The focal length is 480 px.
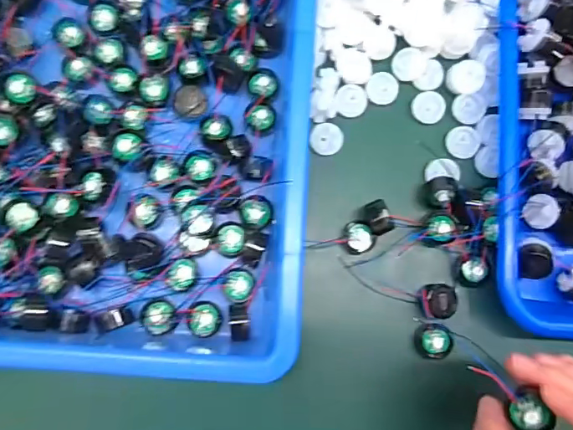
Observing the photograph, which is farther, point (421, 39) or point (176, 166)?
point (421, 39)

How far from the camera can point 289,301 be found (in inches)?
9.46

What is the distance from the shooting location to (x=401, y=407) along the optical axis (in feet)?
1.091

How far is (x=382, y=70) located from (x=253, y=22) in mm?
91

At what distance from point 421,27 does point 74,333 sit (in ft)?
0.949

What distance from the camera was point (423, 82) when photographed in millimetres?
326

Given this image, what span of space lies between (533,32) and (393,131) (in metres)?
0.104

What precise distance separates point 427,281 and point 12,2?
309 mm

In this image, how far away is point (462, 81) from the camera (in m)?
0.322

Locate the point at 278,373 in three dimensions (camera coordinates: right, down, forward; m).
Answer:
(-0.004, 0.077, 0.234)

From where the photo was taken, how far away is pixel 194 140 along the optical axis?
0.295 metres

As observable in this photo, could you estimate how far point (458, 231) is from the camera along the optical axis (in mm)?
299

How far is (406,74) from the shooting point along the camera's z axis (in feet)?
1.065

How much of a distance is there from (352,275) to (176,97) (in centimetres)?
15.6

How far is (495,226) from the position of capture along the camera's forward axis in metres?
0.295

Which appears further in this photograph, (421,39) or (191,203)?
(421,39)

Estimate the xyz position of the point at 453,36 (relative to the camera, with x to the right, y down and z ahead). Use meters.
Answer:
(0.111, -0.119, 0.320)

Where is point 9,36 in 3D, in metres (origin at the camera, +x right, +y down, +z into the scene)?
(-0.170, -0.110, 0.296)

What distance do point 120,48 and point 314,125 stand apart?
13.3 cm

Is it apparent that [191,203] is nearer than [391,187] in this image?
Yes

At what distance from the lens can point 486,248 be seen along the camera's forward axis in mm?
301
